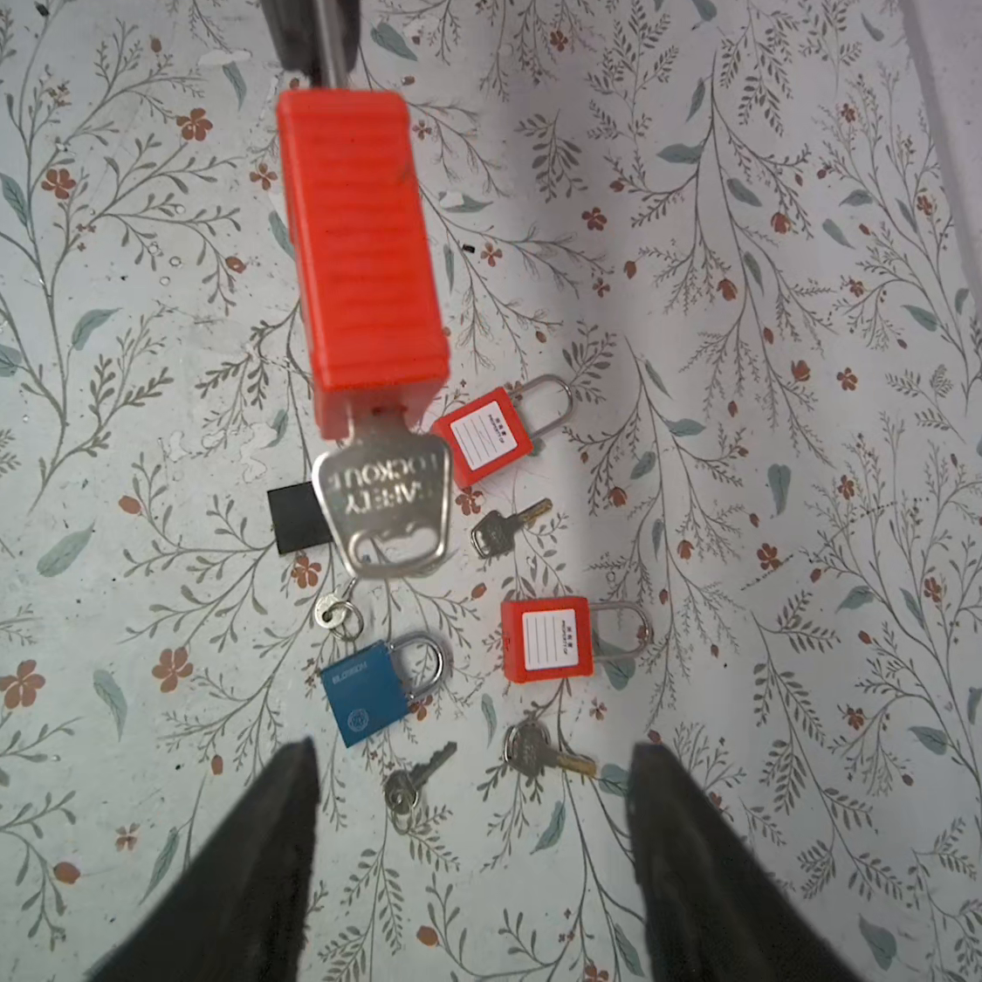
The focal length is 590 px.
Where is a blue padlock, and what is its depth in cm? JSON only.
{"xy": [368, 696], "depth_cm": 29.3}
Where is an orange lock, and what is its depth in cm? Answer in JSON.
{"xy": [345, 133], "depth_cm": 9.1}
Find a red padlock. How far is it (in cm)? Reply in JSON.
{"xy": [543, 627], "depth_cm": 31.4}
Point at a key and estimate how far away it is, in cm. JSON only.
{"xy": [496, 529], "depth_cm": 33.7}
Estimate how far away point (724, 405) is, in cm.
39.3
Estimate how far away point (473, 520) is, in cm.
33.6
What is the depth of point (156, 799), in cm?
27.5
